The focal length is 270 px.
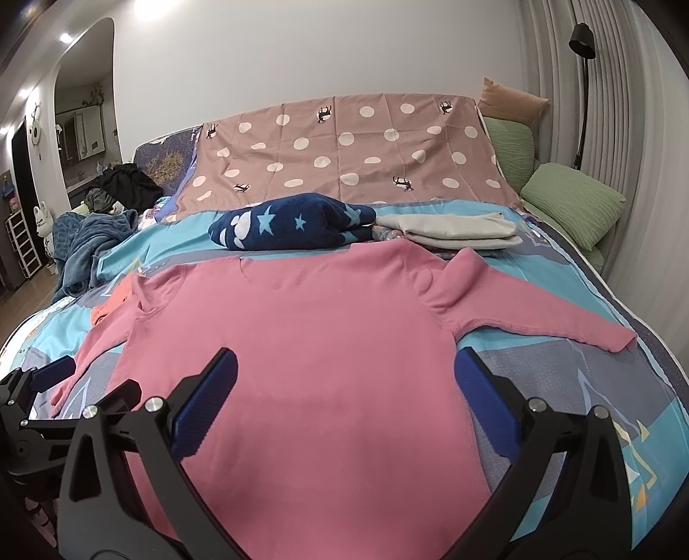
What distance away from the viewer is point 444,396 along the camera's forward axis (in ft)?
0.66

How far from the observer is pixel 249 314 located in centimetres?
30.6

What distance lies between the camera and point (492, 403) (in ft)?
0.24

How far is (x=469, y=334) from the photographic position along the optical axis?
26.5cm

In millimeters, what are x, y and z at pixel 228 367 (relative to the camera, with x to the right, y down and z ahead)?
(-50, 40, 100)

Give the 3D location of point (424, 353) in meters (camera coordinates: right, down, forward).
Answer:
(0.077, 0.078, 0.243)

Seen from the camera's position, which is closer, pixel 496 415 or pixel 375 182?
pixel 496 415

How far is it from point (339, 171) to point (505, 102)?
0.98 metres

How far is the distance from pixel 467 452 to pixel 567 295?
0.36 metres

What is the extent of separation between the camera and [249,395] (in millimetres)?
211

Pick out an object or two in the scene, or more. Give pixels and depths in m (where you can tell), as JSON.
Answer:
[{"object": "folded grey garment", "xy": [452, 231], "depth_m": 0.391}, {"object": "bed", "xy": [603, 388]}]

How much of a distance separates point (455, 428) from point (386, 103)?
130.9 cm

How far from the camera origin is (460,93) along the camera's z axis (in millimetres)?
1077

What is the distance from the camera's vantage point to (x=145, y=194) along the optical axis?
95.9 cm

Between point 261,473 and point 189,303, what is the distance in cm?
26.1

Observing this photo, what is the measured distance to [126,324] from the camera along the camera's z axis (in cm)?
29.5

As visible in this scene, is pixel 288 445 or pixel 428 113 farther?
pixel 428 113
